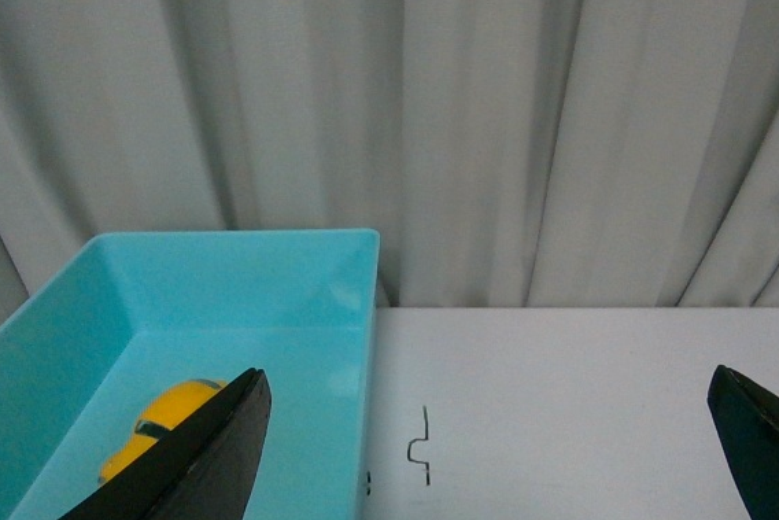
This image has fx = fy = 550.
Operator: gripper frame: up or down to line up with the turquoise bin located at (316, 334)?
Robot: Down
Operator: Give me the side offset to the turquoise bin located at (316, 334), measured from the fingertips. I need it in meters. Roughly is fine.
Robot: Left 0.11 meters
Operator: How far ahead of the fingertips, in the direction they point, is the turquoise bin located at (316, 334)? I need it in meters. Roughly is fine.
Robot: 0.32 meters
